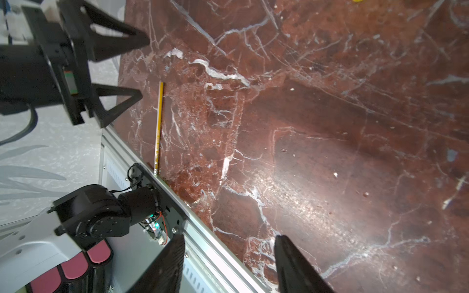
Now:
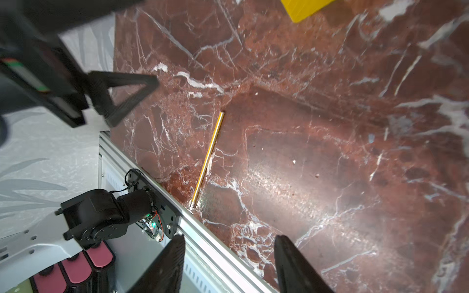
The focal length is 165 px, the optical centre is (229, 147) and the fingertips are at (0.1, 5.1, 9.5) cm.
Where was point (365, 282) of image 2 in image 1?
out of view
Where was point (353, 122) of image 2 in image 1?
[426, 133]
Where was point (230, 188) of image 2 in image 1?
[249, 196]
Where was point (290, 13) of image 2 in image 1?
out of view
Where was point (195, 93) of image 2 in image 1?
[214, 84]
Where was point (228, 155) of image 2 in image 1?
[249, 158]
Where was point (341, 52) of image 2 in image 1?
[418, 41]
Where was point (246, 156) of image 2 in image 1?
[272, 162]
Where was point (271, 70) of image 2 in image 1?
[314, 61]
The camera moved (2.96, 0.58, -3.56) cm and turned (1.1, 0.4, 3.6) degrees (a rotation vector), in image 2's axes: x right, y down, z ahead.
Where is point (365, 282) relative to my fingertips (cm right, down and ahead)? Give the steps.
In image 1: out of view, so can't triangulate
Depth ≈ 18.0 cm
Right of the camera ≈ 15.0 cm
Down from the camera ≈ 13.8 cm
Offset = (right, down, depth) - fingertips = (15.0, 13.8, 18.0) - (0.1, 5.1, 9.5) = (14.9, 8.7, 8.5) cm
If I closed now, would that point be between the fingertips? no
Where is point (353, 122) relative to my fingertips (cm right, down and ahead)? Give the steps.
In image 1: (426, 133)
Lens distortion: small
Corrected for the turn = (426, 133) rotated by (-1.1, -0.4, -3.6) degrees = (422, 124)
Disparity in x = 422 - 353 = 69 px
Pixels from centre = 422 - 229 = 193 px
Depth = (focal length · move right - pixels from centre · move ahead) / disparity = (165 · 2.96 - 193 · (-3.56)) / 69 = (488.4 - (-687.08)) / 69 = 1175.48 / 69 = 17.0 cm
Right of the camera ≈ 12.9 cm
Down from the camera ≈ -2.4 cm
Offset = (right, down, depth) - fingertips = (12.9, -2.4, 17.0) - (0.1, 5.1, 9.5) = (12.8, -7.5, 7.5) cm
If I closed now, would that point be between the fingertips? no
